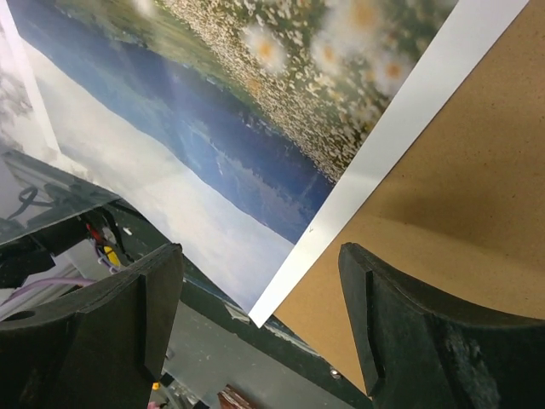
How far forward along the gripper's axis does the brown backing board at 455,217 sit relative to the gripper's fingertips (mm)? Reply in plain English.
Moving straight along its axis, the tool tip reaches the level of the brown backing board at 455,217 after 6 mm.

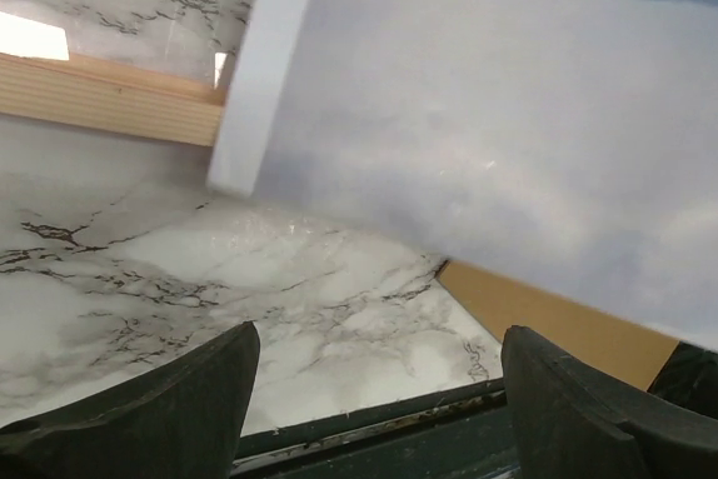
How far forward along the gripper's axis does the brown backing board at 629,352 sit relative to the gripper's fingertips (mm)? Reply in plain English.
Moving straight along its axis, the tool tip reaches the level of the brown backing board at 629,352 after 137 mm.

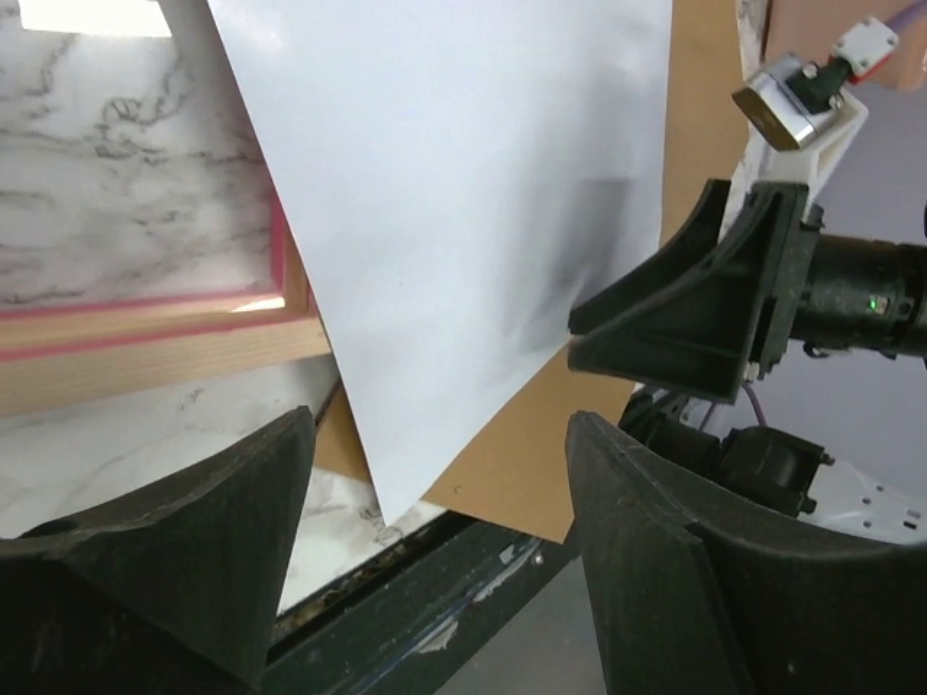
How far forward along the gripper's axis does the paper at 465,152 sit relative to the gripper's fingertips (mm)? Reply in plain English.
Moving straight along its axis, the tool tip reaches the level of the paper at 465,152 after 144 mm.

